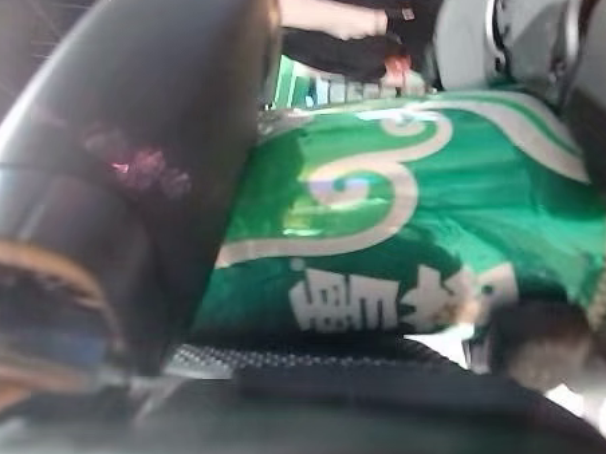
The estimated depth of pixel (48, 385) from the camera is 1.9 inches.
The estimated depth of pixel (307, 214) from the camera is 2.8 inches.
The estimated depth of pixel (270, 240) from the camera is 2.8 inches.
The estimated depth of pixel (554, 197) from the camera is 3.1 inches.
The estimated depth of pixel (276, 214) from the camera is 2.8 inches.
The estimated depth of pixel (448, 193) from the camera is 3.0 inches.
